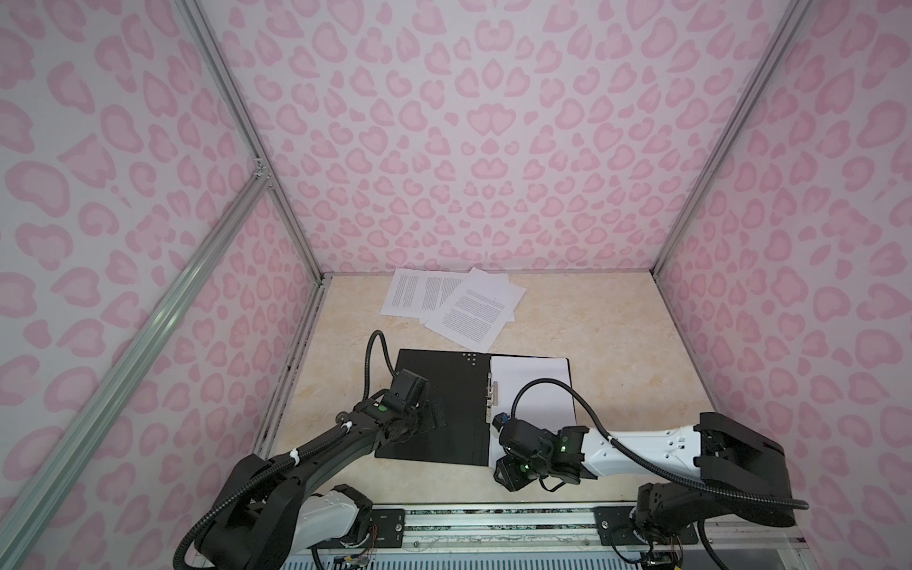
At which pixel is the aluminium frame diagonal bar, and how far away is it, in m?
(259, 180), 0.906 m
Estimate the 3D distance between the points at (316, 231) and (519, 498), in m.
0.956
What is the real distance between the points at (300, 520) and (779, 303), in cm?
102.7
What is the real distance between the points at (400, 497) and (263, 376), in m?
0.500
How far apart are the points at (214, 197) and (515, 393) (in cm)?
79.6
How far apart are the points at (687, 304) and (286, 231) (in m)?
1.263
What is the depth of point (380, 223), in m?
1.119
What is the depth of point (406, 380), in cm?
69.8
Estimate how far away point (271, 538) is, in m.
0.404
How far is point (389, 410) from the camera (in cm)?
64.2
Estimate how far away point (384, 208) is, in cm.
107.7
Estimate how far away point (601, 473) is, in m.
0.573
